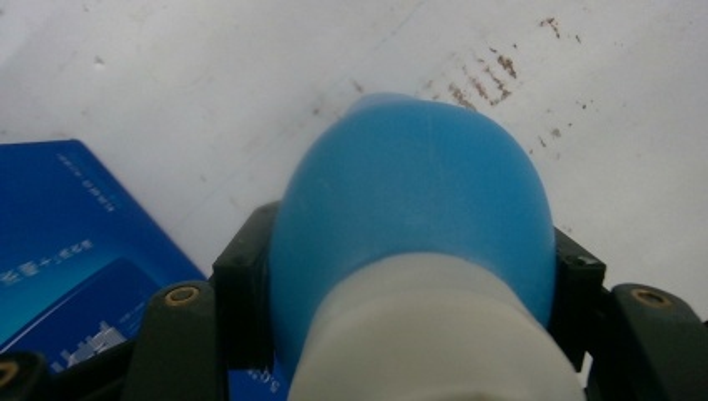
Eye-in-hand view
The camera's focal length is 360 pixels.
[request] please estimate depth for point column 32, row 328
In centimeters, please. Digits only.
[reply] 15.8
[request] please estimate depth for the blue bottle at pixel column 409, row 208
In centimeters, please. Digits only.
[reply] 7.1
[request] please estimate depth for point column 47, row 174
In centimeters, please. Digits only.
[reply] 21.4
